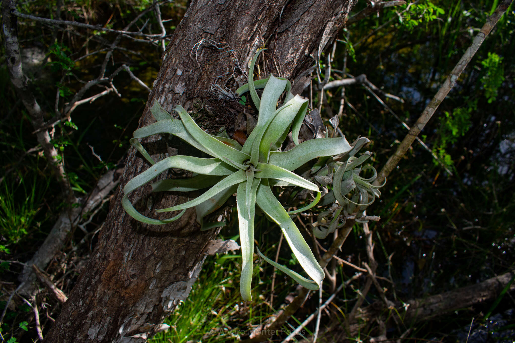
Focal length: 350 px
Estimate the actual length of the thin branch near [83, 25]. I need it in m. No need to be exact.
From one end to the other, the thin branch near [83, 25] is roughly 0.29m.
Is the strap-shaped leaf near [246, 232] small enough across to fit a 0.04m opening?
Yes
Identify whichever of the strap-shaped leaf near [246, 232] and the thin branch near [83, 25] lies farther from the camera.
Depth comparison of the strap-shaped leaf near [246, 232] and the thin branch near [83, 25]: the farther is the thin branch.
